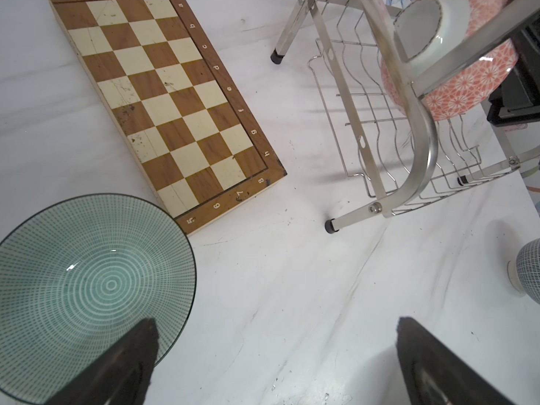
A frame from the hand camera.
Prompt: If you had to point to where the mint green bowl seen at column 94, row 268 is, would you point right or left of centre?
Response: left

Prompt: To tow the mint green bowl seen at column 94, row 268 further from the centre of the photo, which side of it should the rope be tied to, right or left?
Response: left

